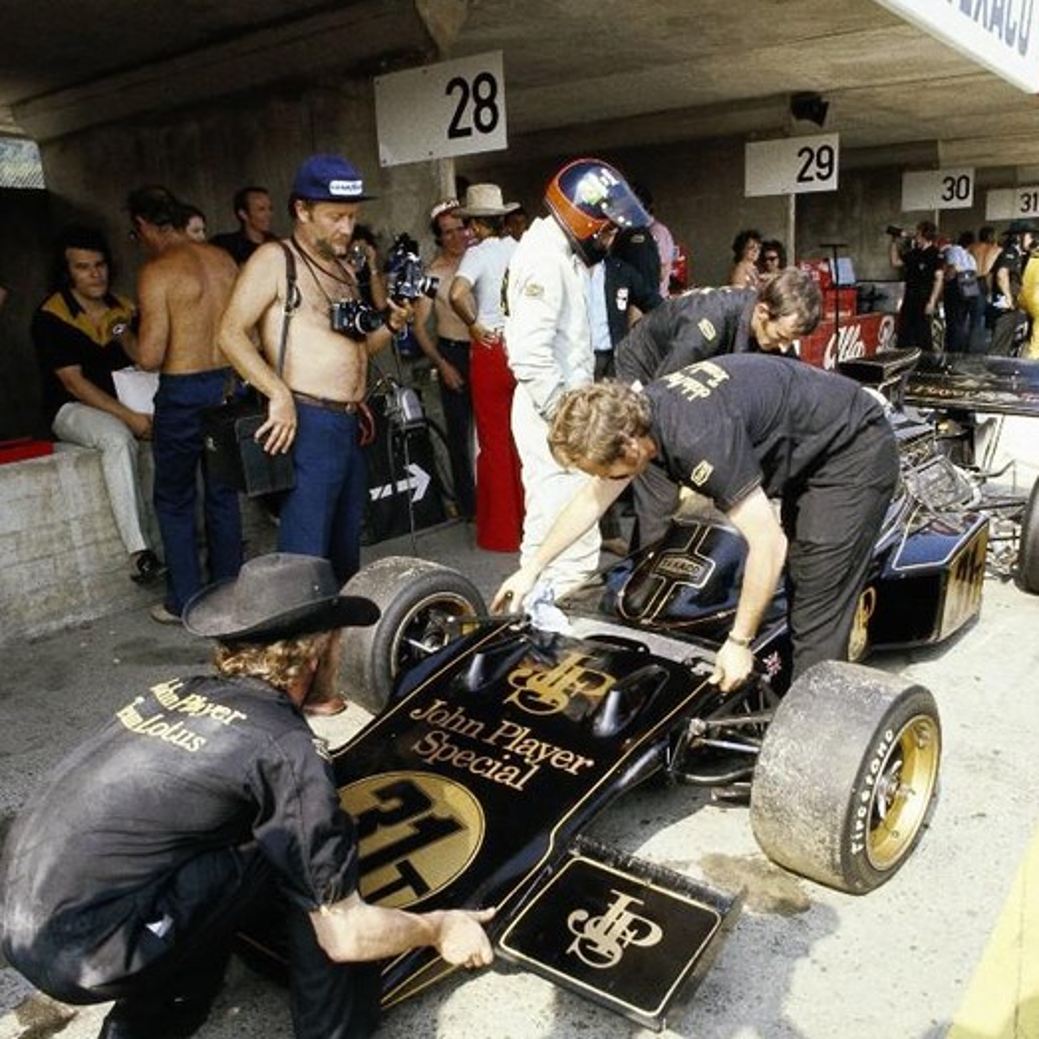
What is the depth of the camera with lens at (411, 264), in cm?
432.8
